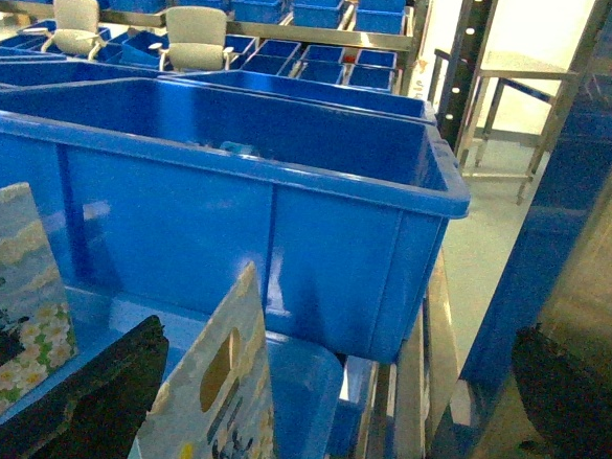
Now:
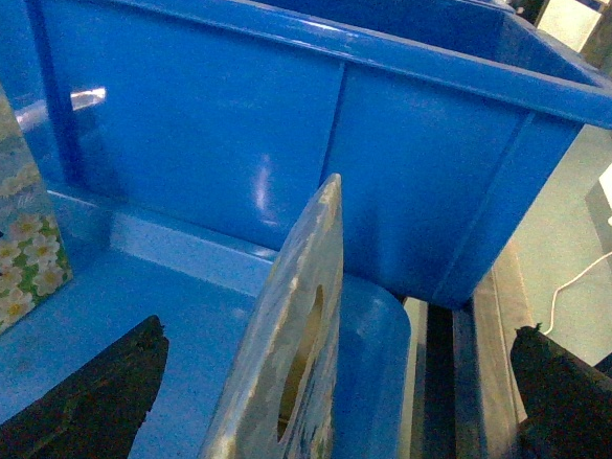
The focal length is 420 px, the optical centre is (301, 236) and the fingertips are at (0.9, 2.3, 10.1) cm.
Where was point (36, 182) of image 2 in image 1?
[55, 278]
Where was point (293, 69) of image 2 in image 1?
[239, 190]
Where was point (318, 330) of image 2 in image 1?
[238, 358]
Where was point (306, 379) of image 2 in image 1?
[229, 387]
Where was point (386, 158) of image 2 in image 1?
[313, 249]
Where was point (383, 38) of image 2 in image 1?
[296, 168]
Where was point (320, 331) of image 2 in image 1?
[241, 359]
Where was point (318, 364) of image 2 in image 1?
[244, 385]
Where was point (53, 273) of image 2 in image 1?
[63, 349]
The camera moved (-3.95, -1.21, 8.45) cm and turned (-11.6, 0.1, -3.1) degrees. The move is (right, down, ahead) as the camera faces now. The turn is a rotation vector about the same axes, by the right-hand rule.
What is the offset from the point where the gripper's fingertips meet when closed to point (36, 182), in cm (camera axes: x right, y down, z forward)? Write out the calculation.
In image 1: (55, 278)
Lens distortion: small
With the camera's turn undone = (55, 278) rotated by (11.6, -0.1, 3.1) degrees = (54, 179)
Parallax in x = 54 − 36 = 18 px
Pixels from centre = 54 − 301 = -247 px
Depth = (focal length × move right − pixels from centre × move ahead) ÷ parallax = (420 × (-3.95) − (-247) × 8.45) ÷ 18 = (-1659 − (-2087.15)) ÷ 18 = 428.15 ÷ 18 = 23.8 cm
Right of the camera = (x − centre x) × depth ÷ focal length = (36 − 301) × 23.8 ÷ 420 = -15.0 cm
Down from the camera = (y − centre y) × depth ÷ focal length = (182 − 236) × 23.8 ÷ 420 = -3.1 cm
Offset = (right, down, depth) − fingertips = (-15.0, -3.1, 23.8) − (0.9, 2.3, 10.1) = (-15.9, -5.4, 13.7) cm
Between the fingers? no
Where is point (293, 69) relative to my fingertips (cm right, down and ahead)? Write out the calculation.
In image 1: (239, 190)
Lens distortion: small
With the camera's turn undone = (239, 190) rotated by (11.6, -0.1, 3.1) degrees = (241, 97)
Parallax in x = 241 − 293 = -52 px
Pixels from centre = 241 − 301 = -60 px
Depth = (focal length × move right − pixels from centre × move ahead) ÷ parallax = (420 × (-3.95) − (-60) × 8.45) ÷ (-52) = (-1659 − (-507)) ÷ (-52) = -1152 ÷ (-52) = 22.2 cm
Right of the camera = (x − centre x) × depth ÷ focal length = (293 − 301) × 22.2 ÷ 420 = -0.4 cm
Down from the camera = (y − centre y) × depth ÷ focal length = (69 − 236) × 22.2 ÷ 420 = -8.8 cm
Offset = (right, down, depth) − fingertips = (-0.4, -8.8, 22.2) − (0.9, 2.3, 10.1) = (-1.3, -11.1, 12.1) cm
Between the fingers? no
